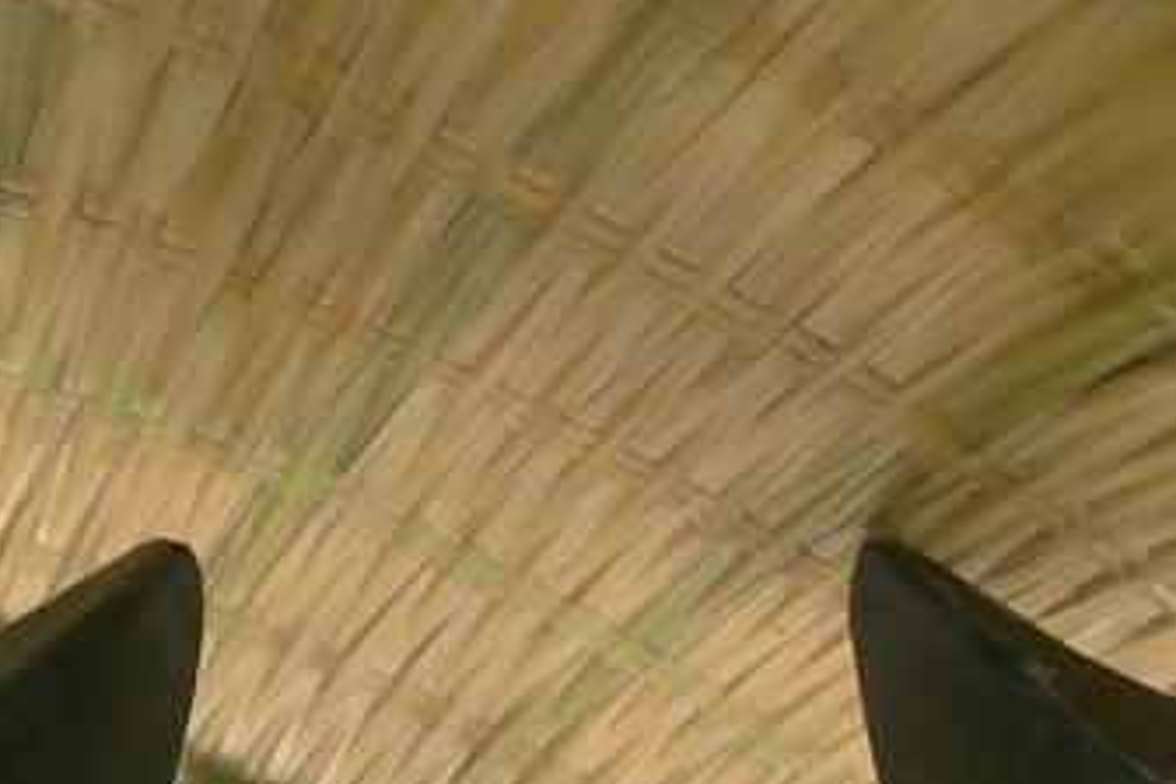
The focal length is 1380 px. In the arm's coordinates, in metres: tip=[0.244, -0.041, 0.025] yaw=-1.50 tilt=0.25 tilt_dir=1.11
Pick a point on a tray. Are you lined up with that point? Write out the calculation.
Tray: at (635, 222)
Going straight down, the gripper lands at: (529, 543)
Error right in the picture ≈ 0.009 m
Error up in the picture ≈ 0.043 m
Picture right, in the arm's axes = (cos(yaw), sin(yaw)) = (cos(-1.50), sin(-1.50)) = (0.071, -0.997)
Picture up, in the arm's axes = (-sin(yaw), cos(yaw)) = (0.997, 0.071)
Move = error right × picture right + error up × picture up = 0.009 × (0.071, -0.997) + 0.043 × (0.997, 0.071) = (0.044, -0.006) m
Target = tip + move = (0.244, -0.041) + (0.044, -0.006) = (0.288, -0.047) m
Length of the move = √(0.044² + (-0.006)²) = 0.044 m
Lined up (within 0.02 m)? 0.044 ≥ 0.02, so no
